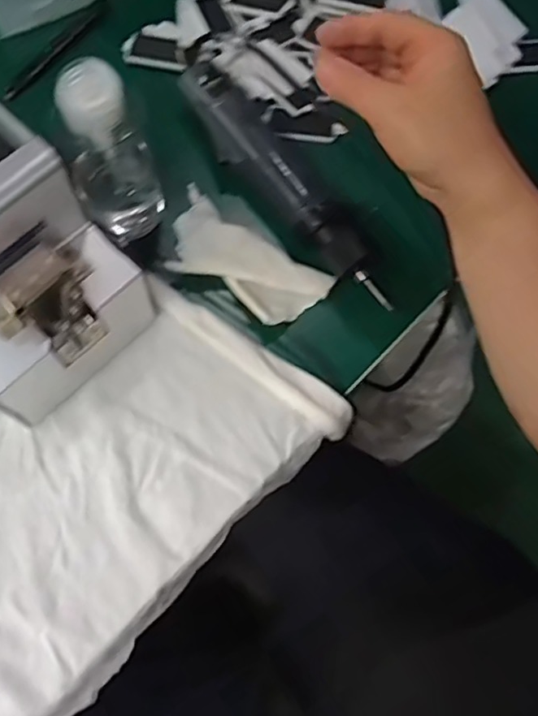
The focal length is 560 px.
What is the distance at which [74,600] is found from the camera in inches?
14.28

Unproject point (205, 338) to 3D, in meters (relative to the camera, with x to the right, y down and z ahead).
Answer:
(-0.049, -0.015, 0.422)

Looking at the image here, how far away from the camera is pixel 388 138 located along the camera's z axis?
34.9 cm

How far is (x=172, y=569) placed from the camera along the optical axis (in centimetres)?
37.5

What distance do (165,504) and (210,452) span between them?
4.8 cm

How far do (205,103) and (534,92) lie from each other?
0.40 metres

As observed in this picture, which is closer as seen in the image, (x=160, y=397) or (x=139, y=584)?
(x=139, y=584)

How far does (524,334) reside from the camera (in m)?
0.37

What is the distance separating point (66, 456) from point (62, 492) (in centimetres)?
2.5

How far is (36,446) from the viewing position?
15.53 inches

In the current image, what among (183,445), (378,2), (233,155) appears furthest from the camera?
(378,2)

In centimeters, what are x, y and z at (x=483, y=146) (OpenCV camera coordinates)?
(12.1, -12.1, 33.7)

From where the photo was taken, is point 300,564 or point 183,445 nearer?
point 183,445

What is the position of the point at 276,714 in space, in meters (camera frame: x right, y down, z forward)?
(0.004, 0.289, 0.468)

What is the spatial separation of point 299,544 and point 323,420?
195mm

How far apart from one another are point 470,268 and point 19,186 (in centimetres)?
28.3

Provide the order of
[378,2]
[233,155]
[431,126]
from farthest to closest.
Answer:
[378,2], [233,155], [431,126]

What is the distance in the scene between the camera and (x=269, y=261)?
17.11 inches

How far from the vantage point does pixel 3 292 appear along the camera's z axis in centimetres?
33.0

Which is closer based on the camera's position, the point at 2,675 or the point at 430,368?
the point at 2,675

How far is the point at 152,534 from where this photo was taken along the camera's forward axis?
37.9 cm

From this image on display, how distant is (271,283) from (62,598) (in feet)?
0.88

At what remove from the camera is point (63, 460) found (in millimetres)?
392
